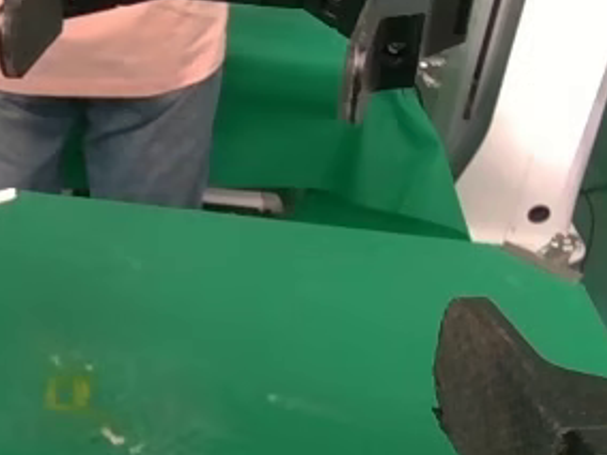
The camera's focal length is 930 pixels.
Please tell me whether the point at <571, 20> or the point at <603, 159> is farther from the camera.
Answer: the point at <603, 159>
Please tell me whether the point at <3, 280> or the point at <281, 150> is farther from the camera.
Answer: the point at <281, 150>
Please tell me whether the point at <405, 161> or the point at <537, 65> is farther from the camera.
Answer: the point at <537, 65>
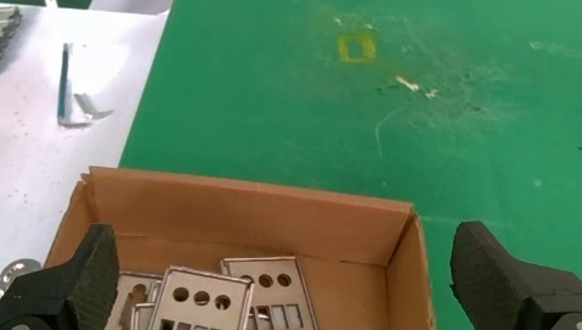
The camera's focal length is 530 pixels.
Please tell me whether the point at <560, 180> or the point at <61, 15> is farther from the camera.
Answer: the point at <61, 15>
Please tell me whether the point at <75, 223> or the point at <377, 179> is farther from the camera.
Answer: the point at <377, 179>
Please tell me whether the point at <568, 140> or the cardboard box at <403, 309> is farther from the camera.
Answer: the point at <568, 140>
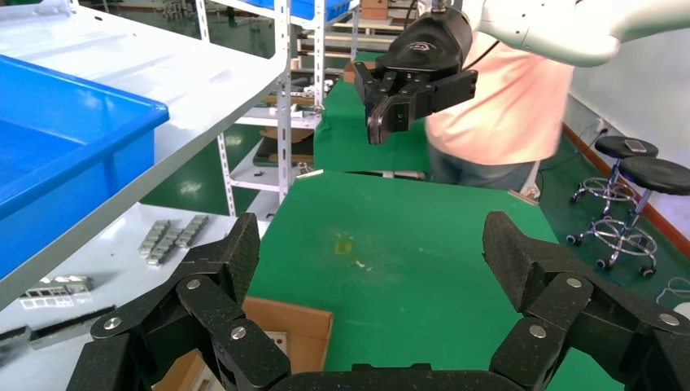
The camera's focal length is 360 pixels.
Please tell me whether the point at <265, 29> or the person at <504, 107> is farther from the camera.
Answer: the point at <265, 29>
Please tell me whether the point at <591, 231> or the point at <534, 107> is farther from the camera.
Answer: the point at <591, 231>
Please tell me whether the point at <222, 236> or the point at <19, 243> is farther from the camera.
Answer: the point at <222, 236>
